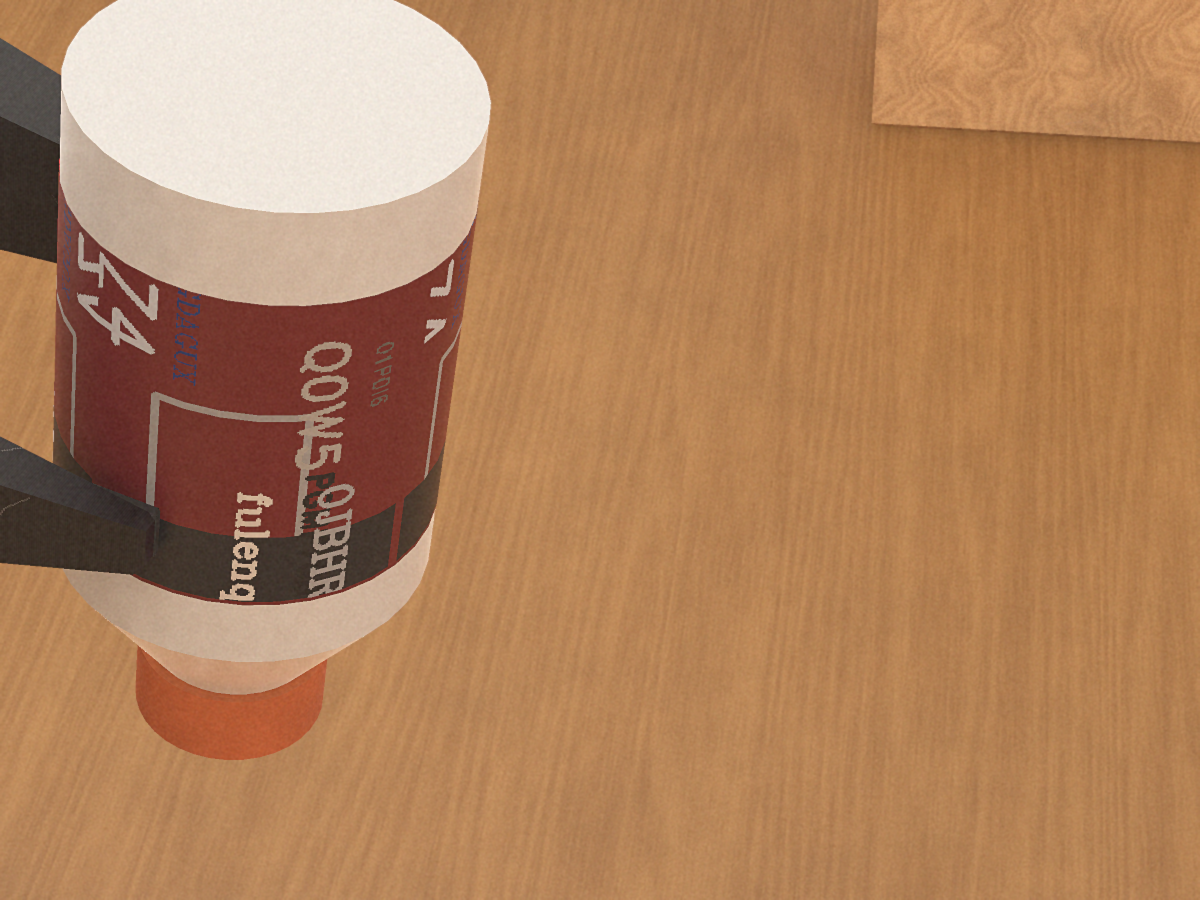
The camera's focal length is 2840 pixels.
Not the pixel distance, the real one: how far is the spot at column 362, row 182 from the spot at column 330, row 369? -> ~0.027 meters
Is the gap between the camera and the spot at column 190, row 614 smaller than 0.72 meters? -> yes
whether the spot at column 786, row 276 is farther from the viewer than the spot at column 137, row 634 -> yes
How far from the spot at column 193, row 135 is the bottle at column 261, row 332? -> ~0.027 meters
